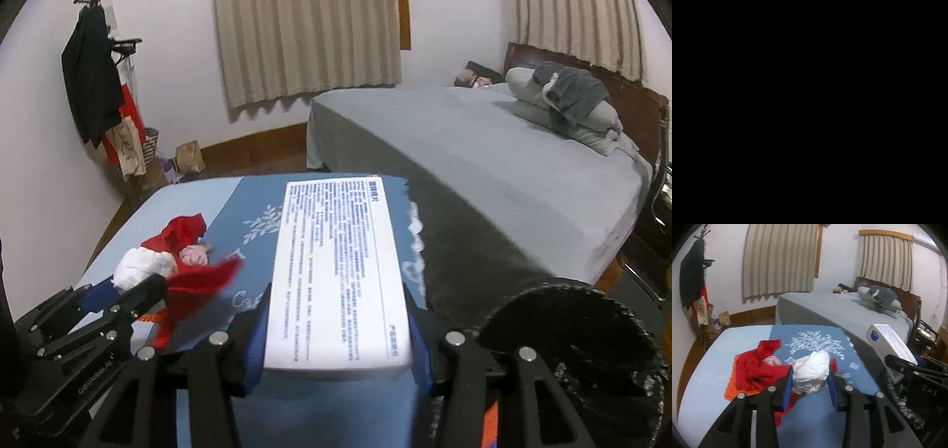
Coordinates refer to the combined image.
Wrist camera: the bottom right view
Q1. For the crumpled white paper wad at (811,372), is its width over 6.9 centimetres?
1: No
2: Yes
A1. 1

